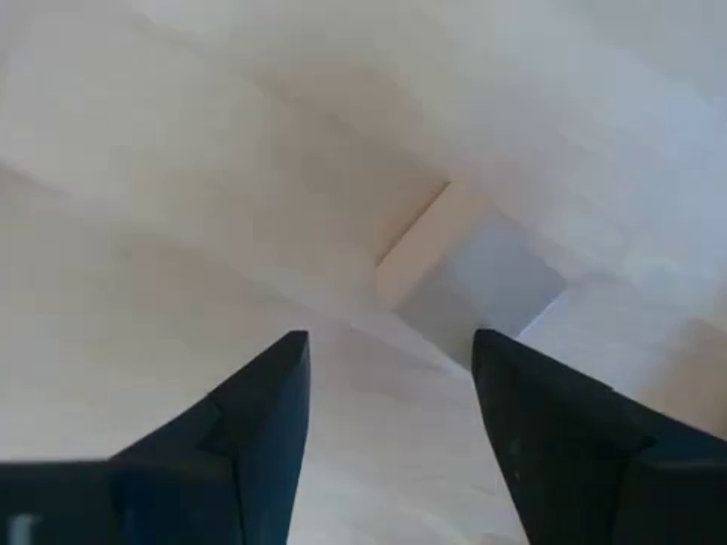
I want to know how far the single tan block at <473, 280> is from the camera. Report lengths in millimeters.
Around 115 mm.
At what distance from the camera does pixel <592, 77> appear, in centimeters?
It's roughly 11.4 cm from the lens.
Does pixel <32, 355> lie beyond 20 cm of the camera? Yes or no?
no
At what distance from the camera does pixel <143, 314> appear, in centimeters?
Its depth is about 12.9 cm.
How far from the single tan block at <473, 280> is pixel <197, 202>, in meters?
I'd say 0.070 m.
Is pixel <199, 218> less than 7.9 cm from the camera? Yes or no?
no
